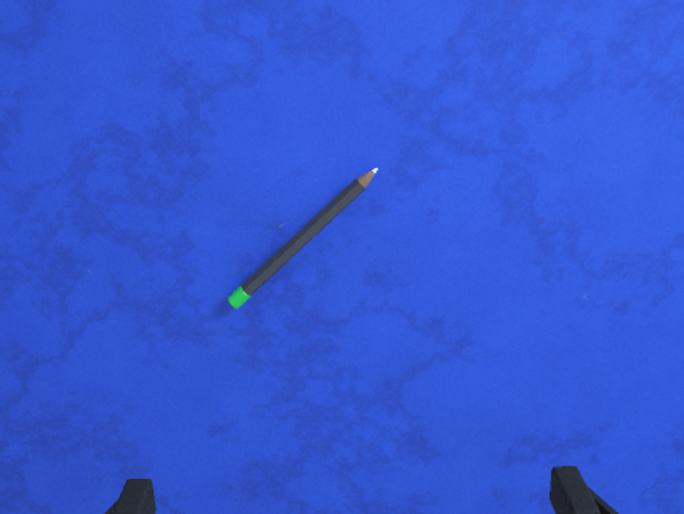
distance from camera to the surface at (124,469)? Approx. 51.8 cm.
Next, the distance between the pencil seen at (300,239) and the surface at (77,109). Approx. 15.9 cm.
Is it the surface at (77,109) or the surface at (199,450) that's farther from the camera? The surface at (199,450).
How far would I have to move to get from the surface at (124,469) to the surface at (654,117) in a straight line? Approx. 44.7 cm.
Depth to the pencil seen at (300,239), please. Approx. 45.4 cm.
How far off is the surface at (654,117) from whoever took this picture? Approx. 45.6 cm.
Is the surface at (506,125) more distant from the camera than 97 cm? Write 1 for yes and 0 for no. 0
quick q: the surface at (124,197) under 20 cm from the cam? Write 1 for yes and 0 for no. 0
